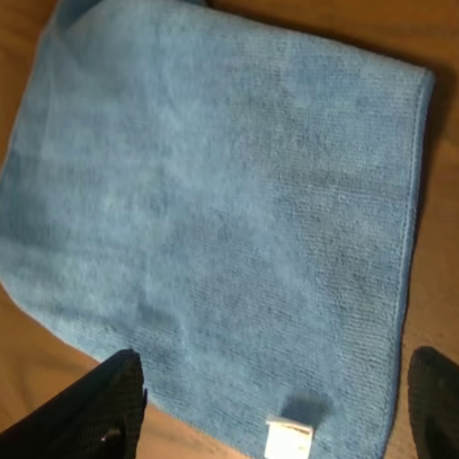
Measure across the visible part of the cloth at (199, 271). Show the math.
Physical size ≈ 21.6 cm
Edges: (159, 407), (272, 26)
Size in the image = √((272 − 159)² + (407 − 26)²) = 397 px
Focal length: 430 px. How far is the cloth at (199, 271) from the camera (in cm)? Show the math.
Depth = focal length × physical size ÷ size in the image = 430 × 21.6 ÷ 397 = 23.4 cm
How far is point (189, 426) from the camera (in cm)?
23.9
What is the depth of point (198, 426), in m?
0.234
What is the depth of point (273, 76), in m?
0.210
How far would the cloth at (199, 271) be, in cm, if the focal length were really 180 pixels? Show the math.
Depth = focal length × physical size ÷ size in the image = 180 × 21.6 ÷ 397 = 9.8 cm
